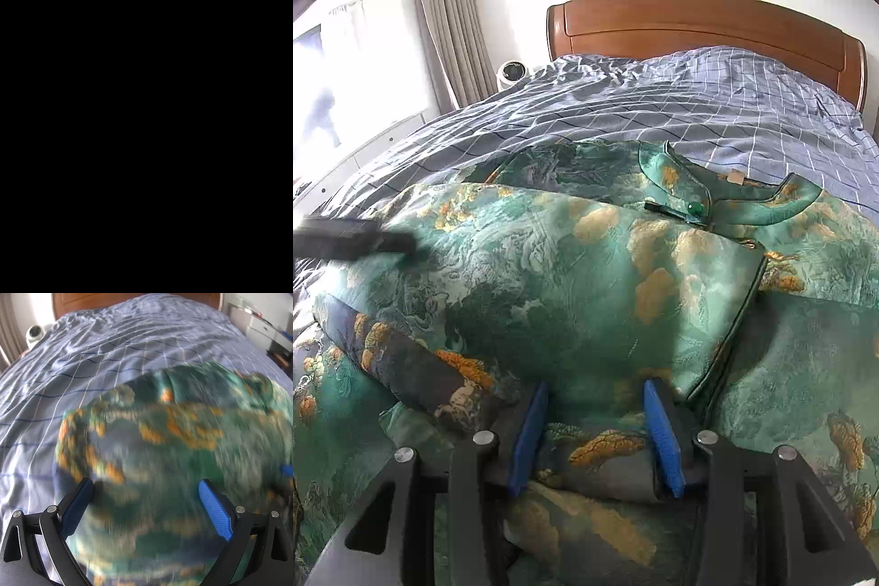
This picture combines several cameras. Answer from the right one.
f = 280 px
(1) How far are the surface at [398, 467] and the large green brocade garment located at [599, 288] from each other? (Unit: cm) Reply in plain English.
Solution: Taking depth into account, the surface at [398, 467] and the large green brocade garment located at [599, 288] are 10.3 cm apart.
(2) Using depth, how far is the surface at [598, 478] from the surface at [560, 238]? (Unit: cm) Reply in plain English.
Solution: The real-world distance between the surface at [598, 478] and the surface at [560, 238] is approximately 10.7 cm.
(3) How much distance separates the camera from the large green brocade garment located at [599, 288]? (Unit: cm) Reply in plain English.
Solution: The large green brocade garment located at [599, 288] lies at roughly 12.1 cm from the camera.
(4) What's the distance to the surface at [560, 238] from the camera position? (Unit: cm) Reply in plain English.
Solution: The estimated depth of the surface at [560, 238] from the camera is 13.4 cm.
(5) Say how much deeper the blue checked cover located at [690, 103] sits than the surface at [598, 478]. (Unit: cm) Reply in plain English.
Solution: Along the optical axis, the blue checked cover located at [690, 103] is offset behind the surface at [598, 478] by 43.3 cm.
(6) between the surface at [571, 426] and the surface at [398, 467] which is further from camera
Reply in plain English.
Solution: Of the surface at [571, 426] and the surface at [398, 467], the more distant from the viewpoint is the surface at [571, 426].
